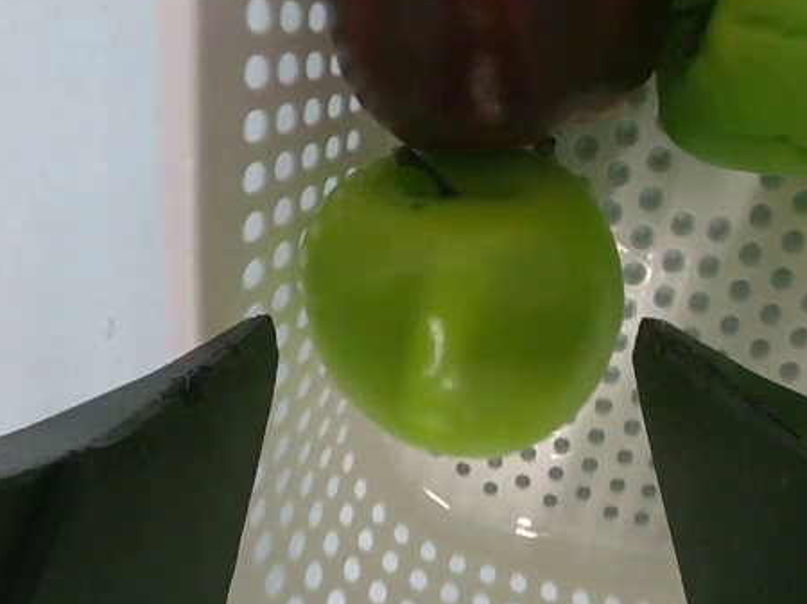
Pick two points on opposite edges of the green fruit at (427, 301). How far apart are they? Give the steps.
True size: about 7.2 cm
Edges: (305, 300), (620, 305)
Size in the image = sqrt((620 - 305)^2 + (305 - 300)^2) = 315 px
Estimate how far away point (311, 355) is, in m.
0.20
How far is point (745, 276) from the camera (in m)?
0.21
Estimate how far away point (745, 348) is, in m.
0.22
